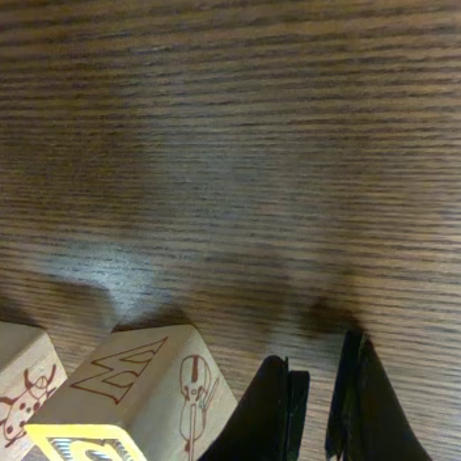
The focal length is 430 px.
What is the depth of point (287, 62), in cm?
7.3
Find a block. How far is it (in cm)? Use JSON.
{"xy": [142, 407], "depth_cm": 9.0}
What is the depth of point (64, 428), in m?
0.089
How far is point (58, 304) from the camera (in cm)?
12.0
